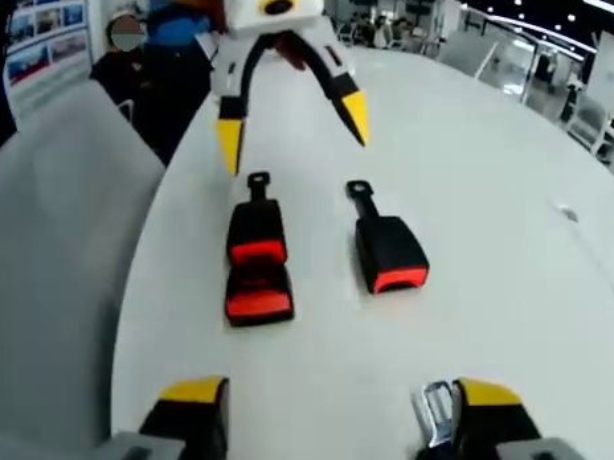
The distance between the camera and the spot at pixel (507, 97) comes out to eighty-nine centimetres.
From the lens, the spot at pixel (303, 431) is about fourteen centimetres away.
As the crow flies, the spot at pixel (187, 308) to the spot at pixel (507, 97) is one hundred thirty-six centimetres.
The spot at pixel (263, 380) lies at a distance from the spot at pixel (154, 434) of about twelve centimetres.
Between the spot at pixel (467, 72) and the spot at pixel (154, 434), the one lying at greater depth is the spot at pixel (467, 72).
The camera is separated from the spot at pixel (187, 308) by twenty-one centimetres.
